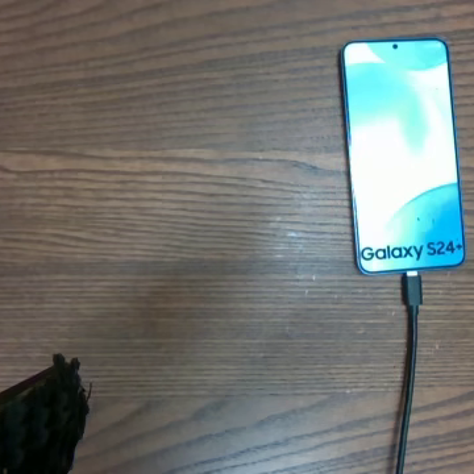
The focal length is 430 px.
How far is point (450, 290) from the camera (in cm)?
29.8
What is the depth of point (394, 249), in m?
0.286
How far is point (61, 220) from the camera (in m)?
0.276
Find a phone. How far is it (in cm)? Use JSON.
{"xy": [395, 70], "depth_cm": 29.0}
